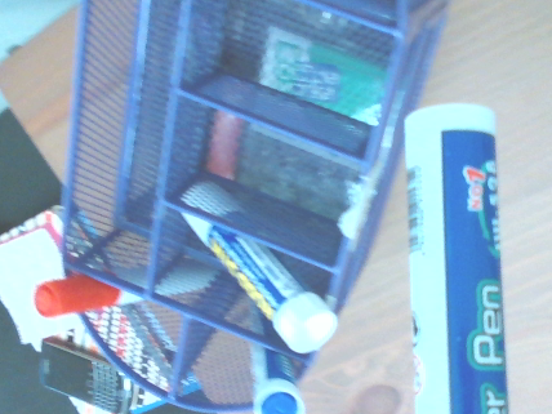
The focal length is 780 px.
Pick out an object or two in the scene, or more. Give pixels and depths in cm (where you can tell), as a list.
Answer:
- purple mesh holder (257, 108)
- red-capped pen (75, 294): 30.1 cm

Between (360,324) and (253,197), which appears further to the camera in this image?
(360,324)

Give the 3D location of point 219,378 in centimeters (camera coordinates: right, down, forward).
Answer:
(-2.5, 7.8, 35.5)

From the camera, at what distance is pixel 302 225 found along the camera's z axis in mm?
319

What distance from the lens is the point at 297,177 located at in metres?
0.337

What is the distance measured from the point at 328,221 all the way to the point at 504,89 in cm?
9.5

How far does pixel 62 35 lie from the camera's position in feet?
1.305

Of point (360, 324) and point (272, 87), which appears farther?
point (360, 324)

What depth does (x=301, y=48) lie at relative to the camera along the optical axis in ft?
1.061

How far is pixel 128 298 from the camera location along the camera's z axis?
13.23 inches

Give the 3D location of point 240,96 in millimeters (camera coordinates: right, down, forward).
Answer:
(-13, -41, 288)

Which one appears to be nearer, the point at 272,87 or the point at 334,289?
the point at 334,289

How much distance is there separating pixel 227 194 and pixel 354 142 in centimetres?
6.8

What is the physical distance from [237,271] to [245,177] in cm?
6.1

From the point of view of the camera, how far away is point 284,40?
0.323 metres

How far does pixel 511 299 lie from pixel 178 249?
159 mm

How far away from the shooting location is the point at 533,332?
0.373m

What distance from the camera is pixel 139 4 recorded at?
12.25 inches
